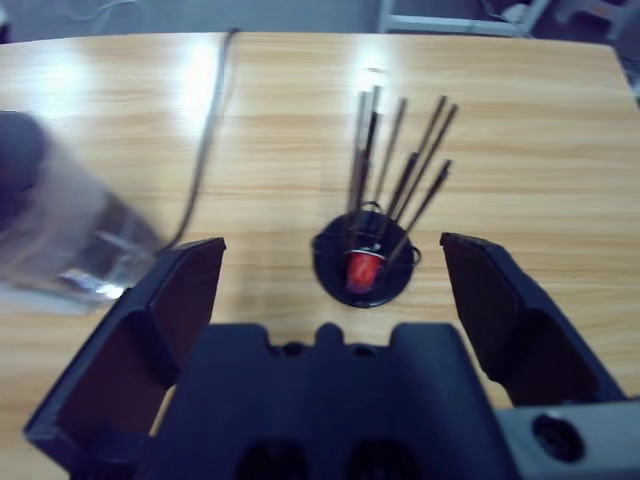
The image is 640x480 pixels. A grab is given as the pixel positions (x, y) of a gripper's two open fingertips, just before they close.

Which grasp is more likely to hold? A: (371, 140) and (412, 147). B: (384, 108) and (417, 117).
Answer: A

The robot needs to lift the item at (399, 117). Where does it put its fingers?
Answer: [[380, 142], [402, 148]]

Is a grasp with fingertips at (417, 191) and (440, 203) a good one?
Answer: Yes

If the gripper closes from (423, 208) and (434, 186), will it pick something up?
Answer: No

